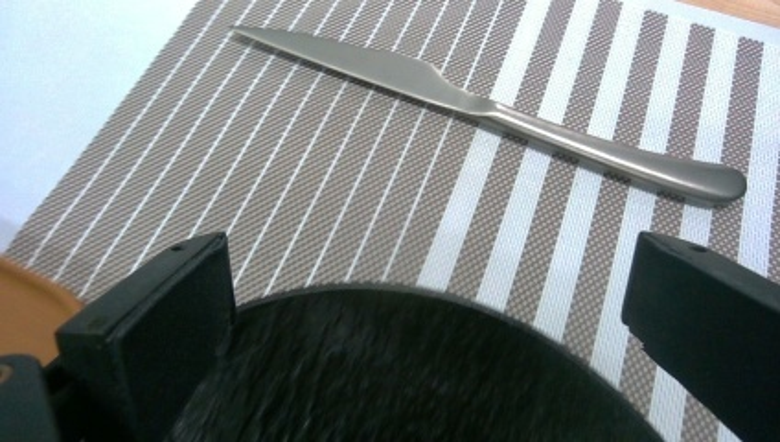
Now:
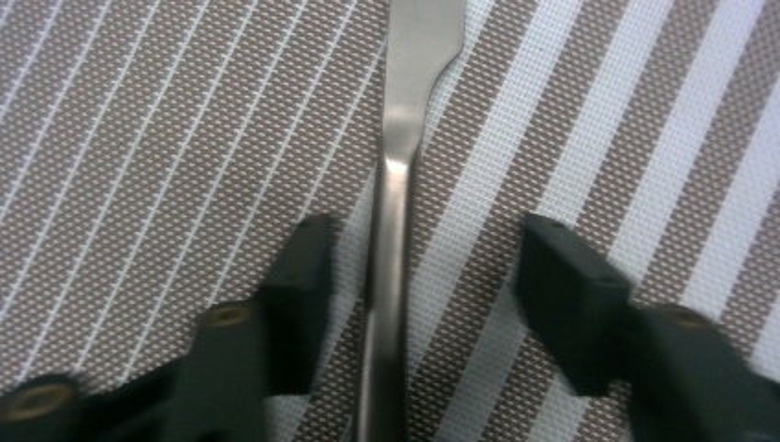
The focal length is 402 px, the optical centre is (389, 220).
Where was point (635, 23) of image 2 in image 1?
[621, 46]
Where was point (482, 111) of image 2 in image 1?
[542, 89]
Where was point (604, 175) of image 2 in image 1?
[622, 121]
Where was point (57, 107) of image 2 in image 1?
[281, 91]
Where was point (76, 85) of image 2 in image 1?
[293, 79]
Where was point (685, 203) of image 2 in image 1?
[674, 135]
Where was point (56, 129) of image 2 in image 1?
[280, 103]
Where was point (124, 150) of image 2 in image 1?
[323, 112]
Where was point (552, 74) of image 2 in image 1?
[579, 70]
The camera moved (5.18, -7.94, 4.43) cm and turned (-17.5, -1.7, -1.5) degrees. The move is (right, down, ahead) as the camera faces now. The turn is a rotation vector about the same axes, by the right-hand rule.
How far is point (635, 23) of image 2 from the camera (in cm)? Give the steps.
Same point in image 1: (621, 46)
Lens distortion: small
Corrected for the turn = (621, 46) rotated by (17.5, 1.7, 1.5) degrees = (697, -126)
Parallax in y = -126 - 23 = -149 px
Pixels from centre = -126 - 220 = -346 px
Depth = (focal length * move down - pixels from centre * move ahead) / parallax = (402 * (-7.94) - (-346) * 4.43) / (-149) = (-3191.88 - (-1532.78)) / (-149) = -1659.1 / (-149) = 11.1 cm
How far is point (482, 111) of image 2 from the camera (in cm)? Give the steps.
Same point in image 1: (542, 89)
Lens distortion: small
Corrected for the turn = (542, 89) rotated by (17.5, 1.7, 1.5) degrees = (589, -65)
Parallax in y = -65 - 111 = -176 px
Pixels from centre = -65 - 220 = -285 px
Depth = (focal length * move down - pixels from centre * move ahead) / parallax = (402 * (-7.94) - (-285) * 4.43) / (-176) = (-3191.88 - (-1262.55)) / (-176) = -1929.33 / (-176) = 11.0 cm
